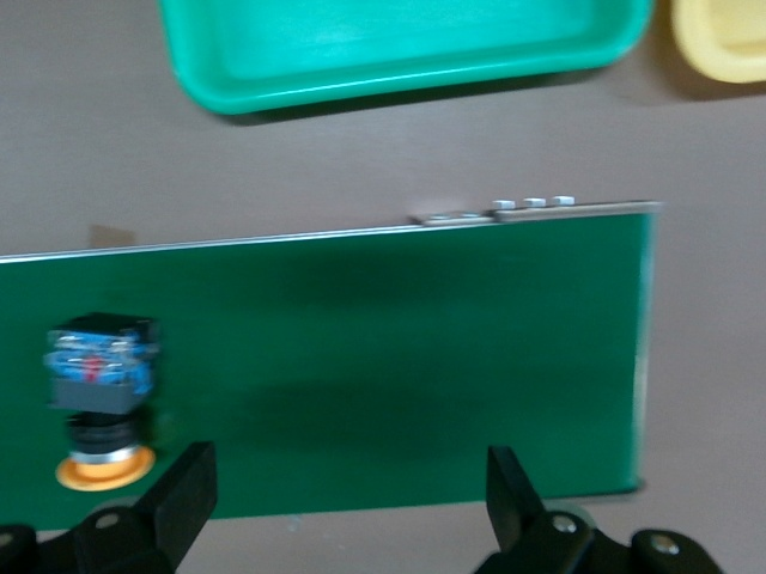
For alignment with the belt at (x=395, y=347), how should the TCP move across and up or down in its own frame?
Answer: Shift 1.6 cm right and 2.3 cm up.
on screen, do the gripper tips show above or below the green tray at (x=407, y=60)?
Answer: In the image, the gripper tips are below the green tray at (x=407, y=60).
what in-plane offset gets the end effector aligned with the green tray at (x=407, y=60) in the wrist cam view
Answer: 2.4 cm right and 17.7 cm up.
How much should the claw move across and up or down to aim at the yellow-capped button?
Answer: Adjust 12.1 cm left and 0.2 cm up.
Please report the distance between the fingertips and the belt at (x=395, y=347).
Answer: The belt is 7.4 cm away.
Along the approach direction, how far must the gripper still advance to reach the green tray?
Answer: That'd be 11.8 cm.
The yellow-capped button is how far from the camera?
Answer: It's 21.4 cm away.
